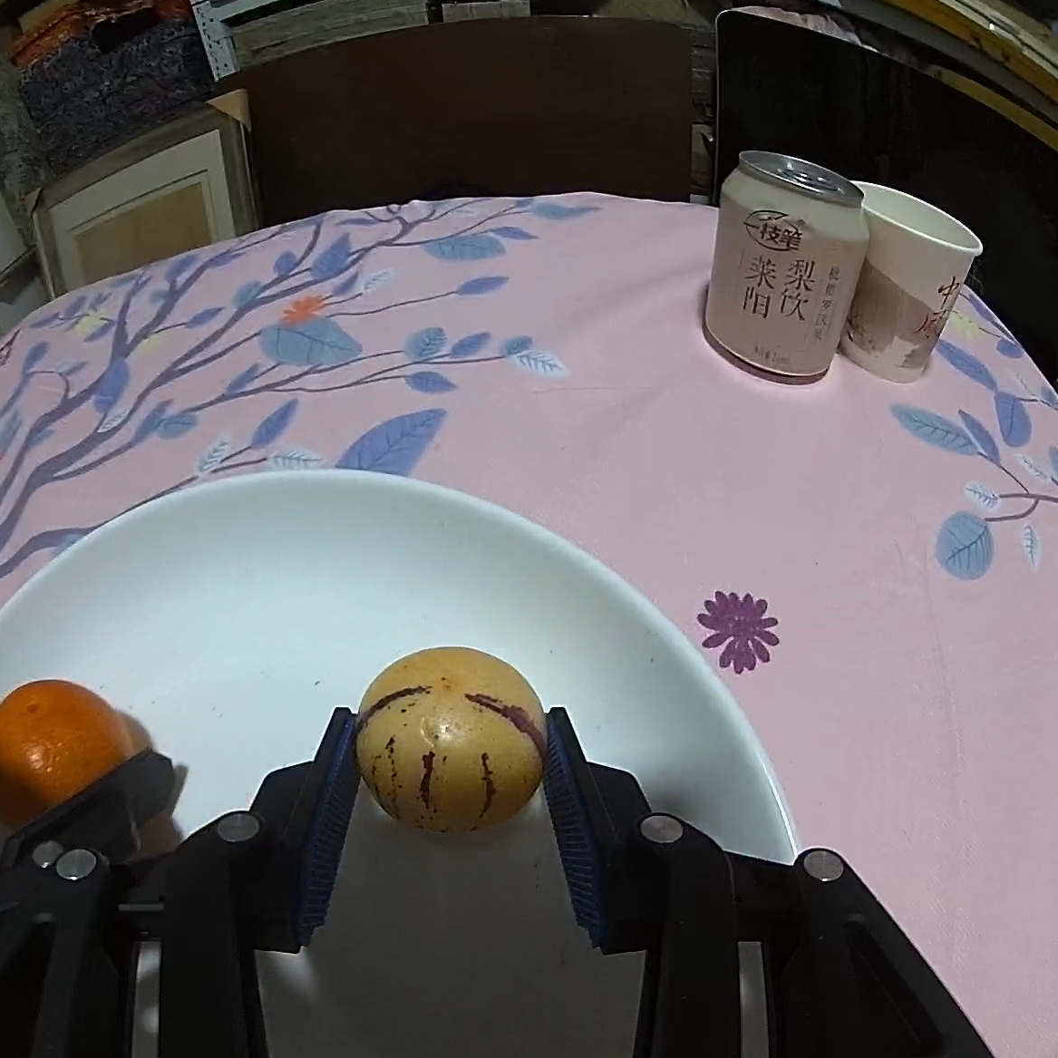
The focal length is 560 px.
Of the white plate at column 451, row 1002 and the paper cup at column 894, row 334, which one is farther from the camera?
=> The paper cup is further away.
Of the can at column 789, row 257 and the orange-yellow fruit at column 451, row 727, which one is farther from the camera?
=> The can is further away.
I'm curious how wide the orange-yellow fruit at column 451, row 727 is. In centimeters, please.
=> That'd be about 3.7 cm.
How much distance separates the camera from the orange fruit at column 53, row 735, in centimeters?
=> 11.0 cm or so.
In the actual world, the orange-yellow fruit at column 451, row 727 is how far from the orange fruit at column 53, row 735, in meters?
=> That's roughly 0.100 m.
